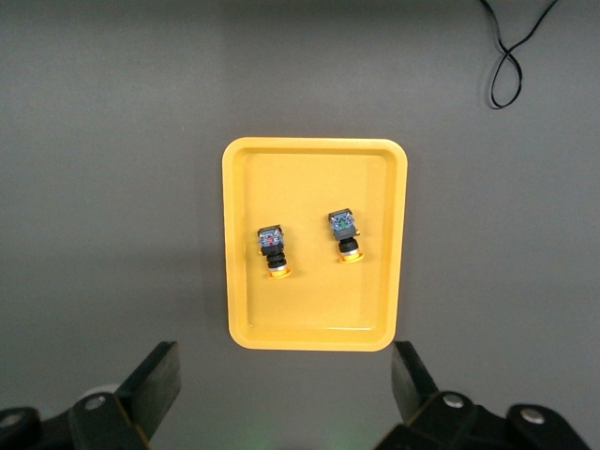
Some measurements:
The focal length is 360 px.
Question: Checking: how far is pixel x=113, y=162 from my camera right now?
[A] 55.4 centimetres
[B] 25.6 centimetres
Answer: A

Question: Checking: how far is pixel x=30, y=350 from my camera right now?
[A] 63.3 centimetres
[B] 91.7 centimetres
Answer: A

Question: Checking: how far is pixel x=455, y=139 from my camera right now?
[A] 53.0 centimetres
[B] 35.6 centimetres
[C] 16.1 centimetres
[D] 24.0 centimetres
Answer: A

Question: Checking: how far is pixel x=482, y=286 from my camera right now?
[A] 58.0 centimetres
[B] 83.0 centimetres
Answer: A

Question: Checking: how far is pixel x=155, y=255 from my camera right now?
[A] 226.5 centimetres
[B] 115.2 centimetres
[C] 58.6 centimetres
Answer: C

